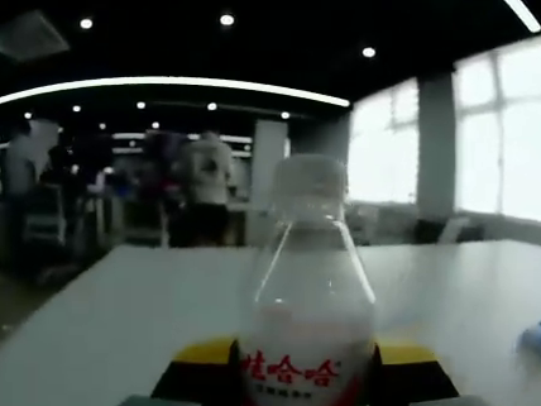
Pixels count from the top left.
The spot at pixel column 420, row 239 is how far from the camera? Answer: About 2.35 meters.
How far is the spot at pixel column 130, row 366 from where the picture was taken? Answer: About 0.24 meters.
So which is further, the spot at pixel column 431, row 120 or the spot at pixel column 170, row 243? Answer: The spot at pixel column 431, row 120.
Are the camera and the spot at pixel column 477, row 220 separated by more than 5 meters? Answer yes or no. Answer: No.
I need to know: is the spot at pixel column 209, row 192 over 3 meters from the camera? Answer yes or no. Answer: No.
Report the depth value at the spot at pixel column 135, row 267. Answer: About 0.63 meters.
